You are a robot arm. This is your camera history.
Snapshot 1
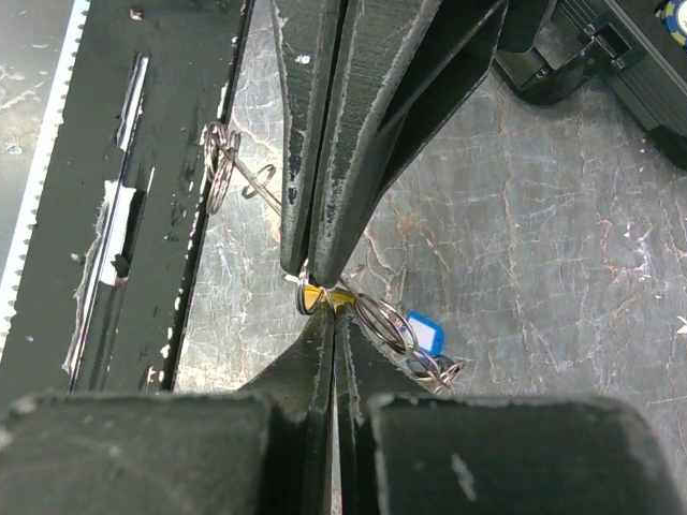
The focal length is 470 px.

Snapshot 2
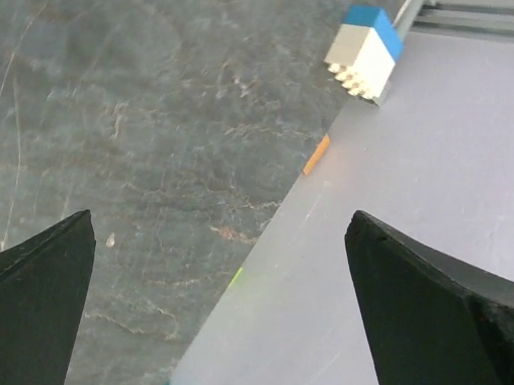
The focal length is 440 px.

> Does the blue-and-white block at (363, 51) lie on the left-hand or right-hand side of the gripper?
Right
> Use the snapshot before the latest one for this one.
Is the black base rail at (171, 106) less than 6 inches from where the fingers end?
No
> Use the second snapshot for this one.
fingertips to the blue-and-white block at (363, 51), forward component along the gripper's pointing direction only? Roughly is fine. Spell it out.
Nine inches
